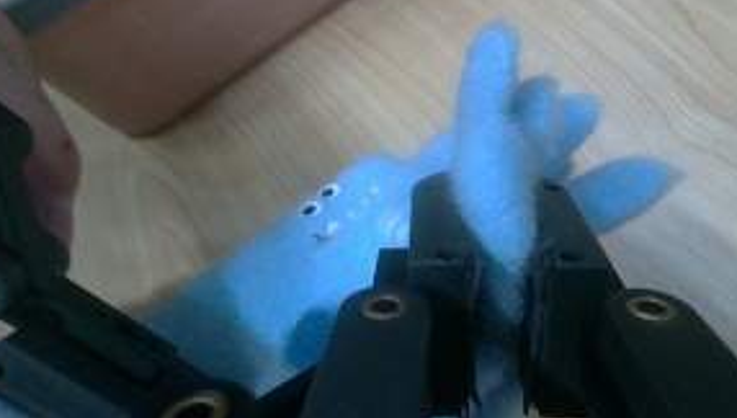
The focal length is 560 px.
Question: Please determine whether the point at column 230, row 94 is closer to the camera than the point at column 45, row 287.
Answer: No.

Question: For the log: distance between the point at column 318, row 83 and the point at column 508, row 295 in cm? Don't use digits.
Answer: Twenty centimetres.

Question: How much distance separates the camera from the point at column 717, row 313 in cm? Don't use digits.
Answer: Sixteen centimetres.

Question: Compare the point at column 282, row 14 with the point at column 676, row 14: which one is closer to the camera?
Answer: The point at column 676, row 14.

